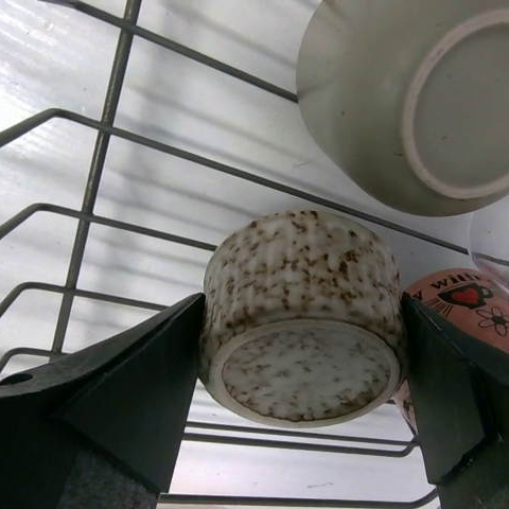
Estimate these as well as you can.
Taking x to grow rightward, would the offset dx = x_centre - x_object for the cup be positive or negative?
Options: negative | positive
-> negative
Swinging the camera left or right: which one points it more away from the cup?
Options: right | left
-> left
